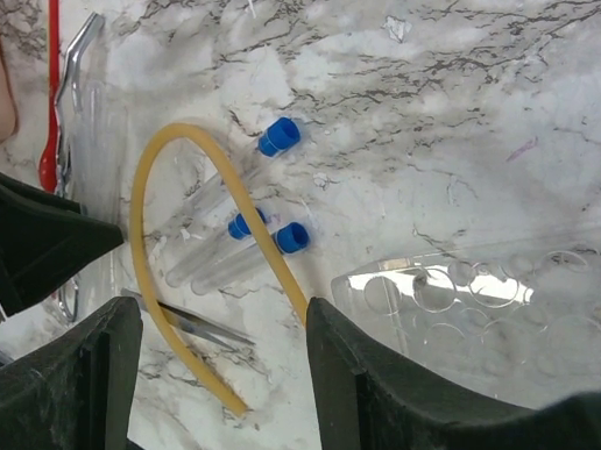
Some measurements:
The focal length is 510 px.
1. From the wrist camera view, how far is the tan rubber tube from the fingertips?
0.155 m
